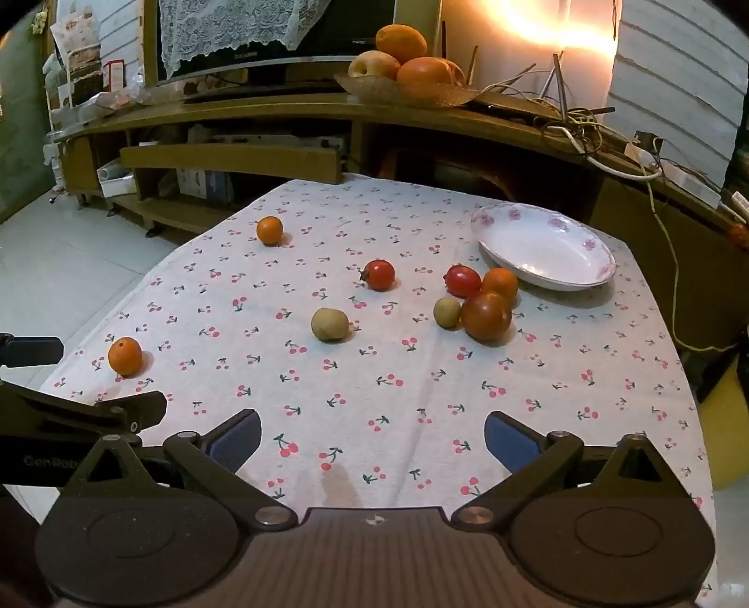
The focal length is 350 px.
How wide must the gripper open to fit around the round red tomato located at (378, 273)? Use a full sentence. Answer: The real-world width of the round red tomato located at (378, 273) is close to 3.0 centimetres.
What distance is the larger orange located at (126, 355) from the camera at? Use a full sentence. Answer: The larger orange located at (126, 355) has a depth from the camera of 22.0 centimetres.
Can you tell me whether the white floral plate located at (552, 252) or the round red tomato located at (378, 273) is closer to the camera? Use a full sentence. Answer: When the white floral plate located at (552, 252) and the round red tomato located at (378, 273) are compared by distance to the camera, the closer is the round red tomato.
